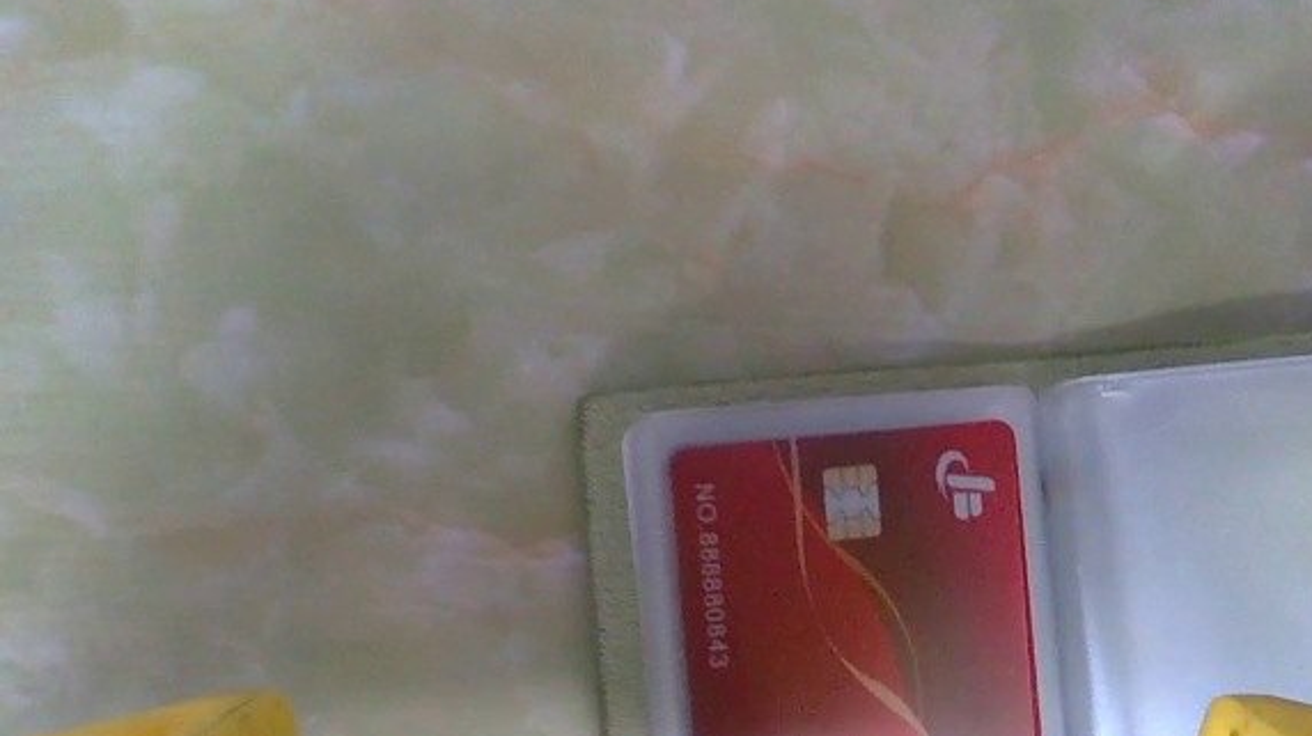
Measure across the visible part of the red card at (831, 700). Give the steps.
Real size ≈ 5.3 cm
Opposite edges: (691, 712), (1034, 685)
Size in the image = √((1034 - 691)² + (712 - 685)²) = 344 px
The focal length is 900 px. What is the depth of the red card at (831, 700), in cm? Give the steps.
Depth = focal length × real size / size in the image = 900 × 5.3 / 344 = 13.9 cm
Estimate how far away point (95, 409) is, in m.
0.133
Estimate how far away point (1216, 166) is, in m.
0.162
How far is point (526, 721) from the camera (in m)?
0.141
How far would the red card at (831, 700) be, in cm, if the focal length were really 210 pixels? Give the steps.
Depth = focal length × real size / size in the image = 210 × 5.3 / 344 = 3.2 cm
